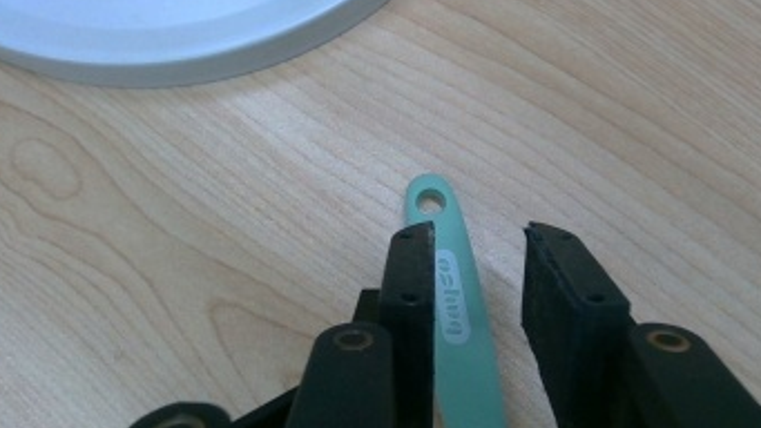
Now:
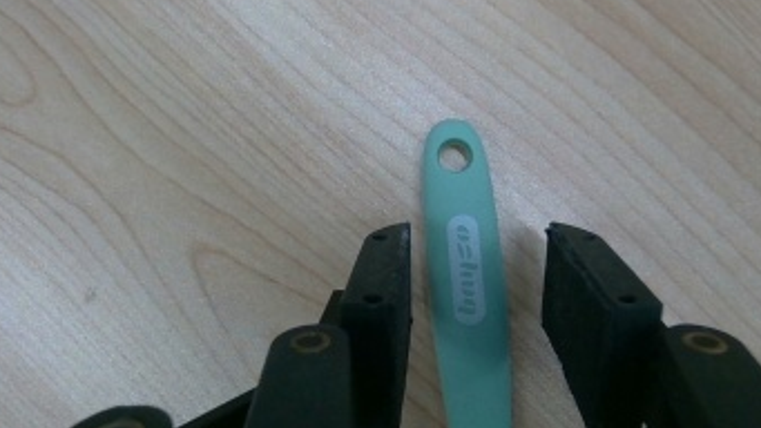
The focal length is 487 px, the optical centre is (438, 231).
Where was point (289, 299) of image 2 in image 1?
[296, 341]
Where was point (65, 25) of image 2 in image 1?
[108, 132]
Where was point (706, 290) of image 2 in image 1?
[665, 298]
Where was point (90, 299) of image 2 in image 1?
[119, 358]
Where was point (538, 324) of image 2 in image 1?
[517, 338]
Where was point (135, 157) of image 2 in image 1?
[161, 231]
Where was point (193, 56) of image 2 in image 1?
[210, 146]
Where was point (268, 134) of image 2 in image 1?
[274, 202]
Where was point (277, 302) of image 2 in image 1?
[286, 344]
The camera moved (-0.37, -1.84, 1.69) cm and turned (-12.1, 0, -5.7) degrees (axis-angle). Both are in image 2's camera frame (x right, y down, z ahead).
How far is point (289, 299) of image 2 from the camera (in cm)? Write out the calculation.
Match in image 1: (296, 341)
Lens distortion: small
Without the rotation = (296, 341) rotated by (12.1, 0, 5.7) degrees = (294, 222)
Shift in y = 222 - 299 = -77 px
Pixels from centre = 222 - 231 = -9 px
Depth = (focal length * move down - pixels from centre * move ahead) / shift = (487 * (-1.84) - (-9) * 1.69) / (-77) = (-896.08 - (-15.21)) / (-77) = -880.87 / (-77) = 11.4 cm
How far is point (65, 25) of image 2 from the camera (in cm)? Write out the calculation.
Match in image 1: (108, 132)
Lens distortion: small
Without the rotation = (108, 132) rotated by (12.1, 0, 5.7) degrees = (100, -18)
Shift in y = -18 - 25 = -43 px
Pixels from centre = -18 - 231 = -249 px
Depth = (focal length * move down - pixels from centre * move ahead) / shift = (487 * (-1.84) - (-249) * 1.69) / (-43) = (-896.08 - (-420.81)) / (-43) = -475.27 / (-43) = 11.1 cm
